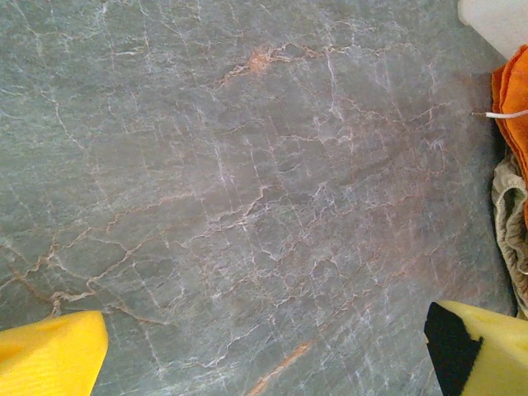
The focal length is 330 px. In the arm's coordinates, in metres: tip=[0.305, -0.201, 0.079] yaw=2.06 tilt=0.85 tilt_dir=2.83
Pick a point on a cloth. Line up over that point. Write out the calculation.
Cloth: at (508, 191)
Going straight down, the gripper lands at: (173, 288)
Offset right in the picture ≈ 0.372 m
Offset up in the picture ≈ 0.063 m
Picture right, in the arm's axes = (cos(yaw), sin(yaw)) = (cos(2.06), sin(2.06)) = (-0.470, 0.883)
Picture up, in the arm's axes = (-sin(yaw), cos(yaw)) = (-0.883, -0.470)
Move = offset right * picture right + offset up * picture up = 0.372 * (-0.470, 0.883) + 0.063 * (-0.883, -0.470) = (-0.230, 0.299) m
New position = tip + move = (0.305, -0.201) + (-0.230, 0.299) = (0.075, 0.098) m
Length of the move = sqrt((-0.230)^2 + 0.299^2) = 0.377 m
Lined up to begin with (within 0.02 m)? 0.377 >= 0.02, so no
